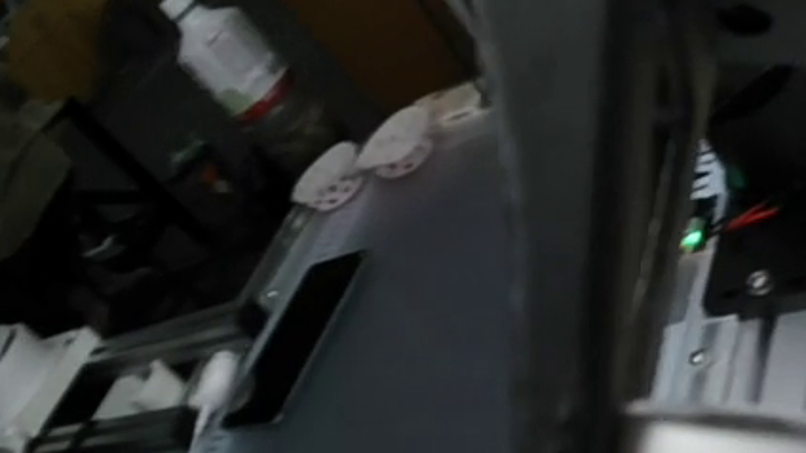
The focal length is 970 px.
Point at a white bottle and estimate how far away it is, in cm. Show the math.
Position in the image: (225, 54)
Opposite edges: (193, 78), (250, 21)
Apparent span = √((250 − 193)² + (78 − 21)²) = 81 px
Real span ≈ 7.4 cm
Distance from the camera = focal length × real span / apparent span = 970 × 7.4 / 81 = 88.6 cm
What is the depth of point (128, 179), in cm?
349.8
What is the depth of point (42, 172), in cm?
264.3
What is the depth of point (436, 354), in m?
0.61
